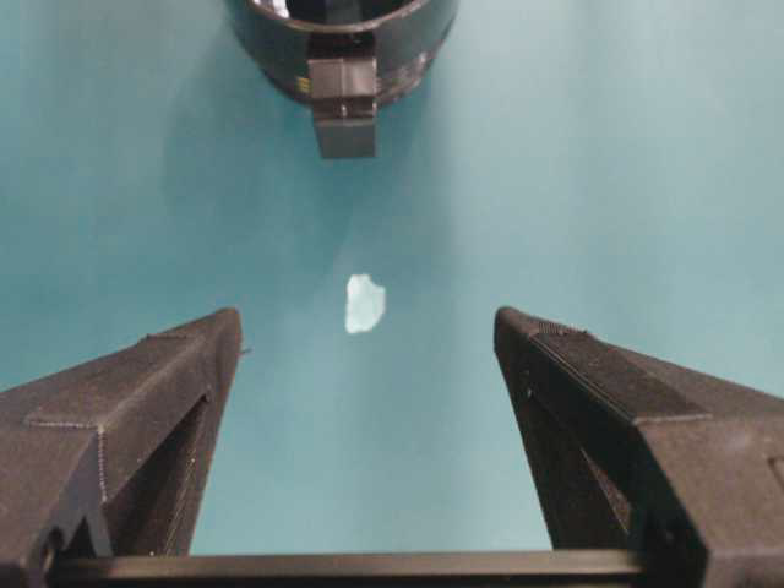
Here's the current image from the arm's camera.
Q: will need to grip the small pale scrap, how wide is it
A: 1.2 centimeters
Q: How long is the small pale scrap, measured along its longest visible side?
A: 1.8 centimeters
